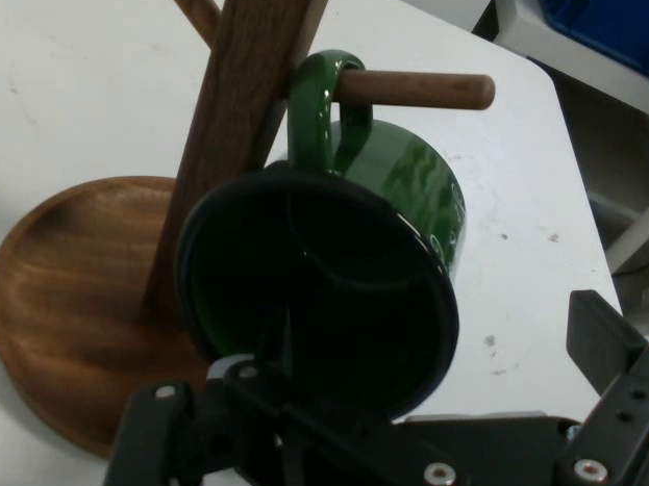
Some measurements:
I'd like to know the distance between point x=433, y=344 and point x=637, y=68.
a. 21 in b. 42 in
b
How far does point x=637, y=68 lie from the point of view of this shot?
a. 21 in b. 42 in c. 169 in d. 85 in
b
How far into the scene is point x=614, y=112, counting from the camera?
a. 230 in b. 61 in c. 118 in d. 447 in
b
